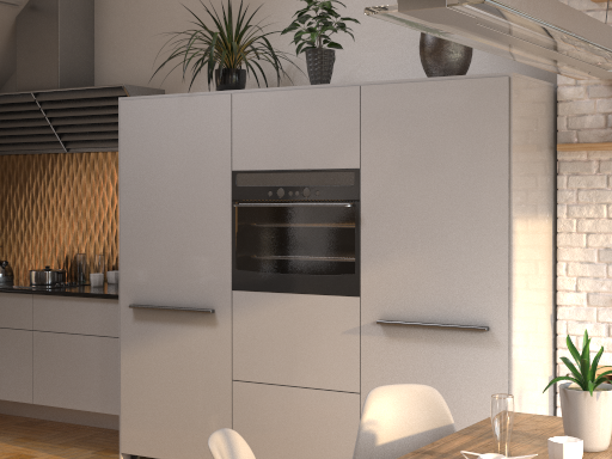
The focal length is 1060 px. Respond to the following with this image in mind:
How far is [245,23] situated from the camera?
6218 millimetres

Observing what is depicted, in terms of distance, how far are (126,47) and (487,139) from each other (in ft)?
9.80

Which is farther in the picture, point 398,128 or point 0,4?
point 0,4

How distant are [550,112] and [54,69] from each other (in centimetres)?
324

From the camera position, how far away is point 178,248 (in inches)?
217

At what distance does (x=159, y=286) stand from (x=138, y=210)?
42 centimetres

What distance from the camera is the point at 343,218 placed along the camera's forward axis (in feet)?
16.3

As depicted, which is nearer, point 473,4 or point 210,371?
point 473,4

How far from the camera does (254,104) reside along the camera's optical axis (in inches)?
206

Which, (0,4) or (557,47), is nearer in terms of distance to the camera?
(557,47)

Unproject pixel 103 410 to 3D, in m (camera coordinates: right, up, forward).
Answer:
(-1.14, -1.02, 6.07)

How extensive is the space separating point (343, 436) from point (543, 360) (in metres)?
1.00

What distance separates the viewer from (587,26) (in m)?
2.76

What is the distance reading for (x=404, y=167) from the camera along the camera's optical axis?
4.78 meters

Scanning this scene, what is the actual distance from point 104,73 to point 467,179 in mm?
3077

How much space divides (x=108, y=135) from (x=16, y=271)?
1.30 meters

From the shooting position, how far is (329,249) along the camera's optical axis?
5.01 metres

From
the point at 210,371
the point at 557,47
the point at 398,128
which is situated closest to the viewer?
the point at 557,47

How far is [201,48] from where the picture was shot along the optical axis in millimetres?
5834

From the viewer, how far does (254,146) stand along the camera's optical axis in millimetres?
5236

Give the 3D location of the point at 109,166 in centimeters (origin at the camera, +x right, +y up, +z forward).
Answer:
(-125, 40, 682)

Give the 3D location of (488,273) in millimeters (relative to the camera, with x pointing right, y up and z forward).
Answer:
(793, -190, 4573)

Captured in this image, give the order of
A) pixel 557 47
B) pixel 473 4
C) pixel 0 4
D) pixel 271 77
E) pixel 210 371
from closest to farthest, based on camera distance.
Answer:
pixel 473 4
pixel 557 47
pixel 210 371
pixel 271 77
pixel 0 4
